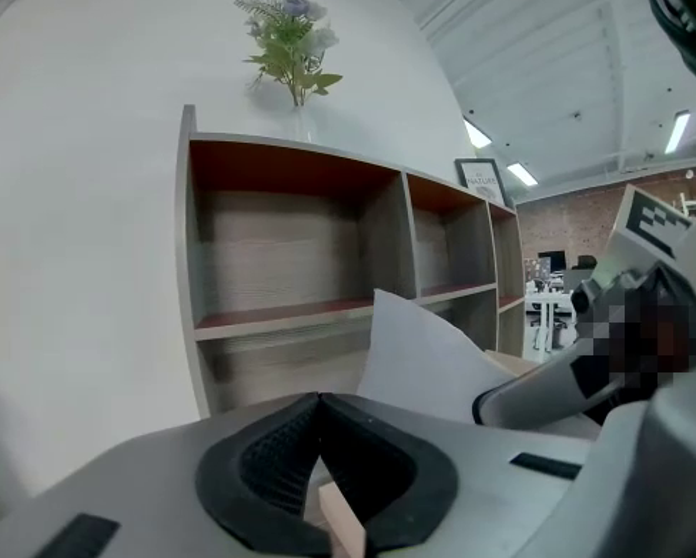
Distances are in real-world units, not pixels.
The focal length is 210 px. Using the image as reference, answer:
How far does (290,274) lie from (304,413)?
0.988 feet

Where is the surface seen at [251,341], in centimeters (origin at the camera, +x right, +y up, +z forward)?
(-15.4, -10.2, 31.7)

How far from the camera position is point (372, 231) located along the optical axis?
16.43 inches

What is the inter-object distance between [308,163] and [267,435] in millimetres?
315

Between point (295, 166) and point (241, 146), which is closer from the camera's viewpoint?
point (241, 146)

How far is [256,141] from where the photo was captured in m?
0.22

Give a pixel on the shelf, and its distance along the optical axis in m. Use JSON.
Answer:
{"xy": [288, 241], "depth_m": 0.372}

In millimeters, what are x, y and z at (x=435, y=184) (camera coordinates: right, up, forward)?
(176, 186, 404)

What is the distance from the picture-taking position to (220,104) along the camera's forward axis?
0.32m

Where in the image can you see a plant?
(288, 49)

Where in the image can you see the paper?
[424,361]

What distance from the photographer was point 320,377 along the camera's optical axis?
383mm

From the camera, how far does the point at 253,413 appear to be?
0.08m

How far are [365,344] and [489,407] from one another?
35.4 centimetres

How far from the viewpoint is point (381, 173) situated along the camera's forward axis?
0.34 meters

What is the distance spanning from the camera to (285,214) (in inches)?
14.66

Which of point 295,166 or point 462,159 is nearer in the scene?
point 295,166

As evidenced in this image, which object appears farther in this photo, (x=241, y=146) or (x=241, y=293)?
(x=241, y=293)

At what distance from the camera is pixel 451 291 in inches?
16.11

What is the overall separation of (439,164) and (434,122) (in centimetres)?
19.3
